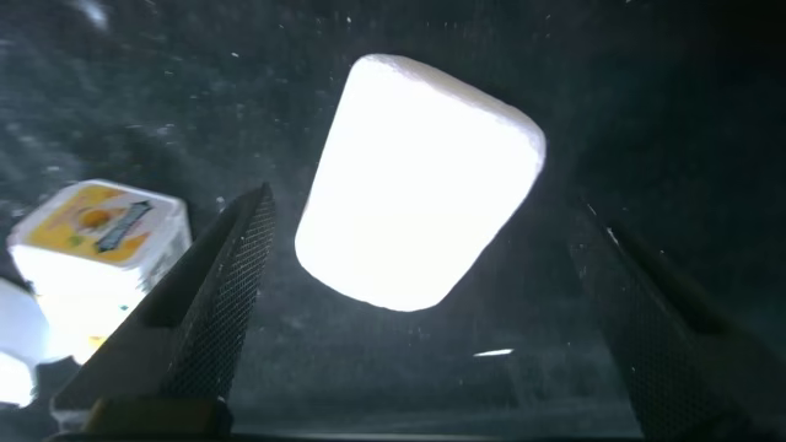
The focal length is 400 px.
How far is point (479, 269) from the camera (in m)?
0.164
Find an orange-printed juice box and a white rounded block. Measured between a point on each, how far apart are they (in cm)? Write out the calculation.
Orange-printed juice box: at (100, 246), depth ≈ 13.6 cm
White rounded block: at (418, 184), depth ≈ 11.9 cm
Offset in the image plane ≈ 11.0 cm
Depth offset = 13.6 - 11.9 = 1.7 cm
Straight-line distance = √(offset in the image plane² + depth offset²) = √(11.0² + 1.7²) = 11.1 cm
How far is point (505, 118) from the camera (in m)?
0.102
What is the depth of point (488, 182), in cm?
11.4
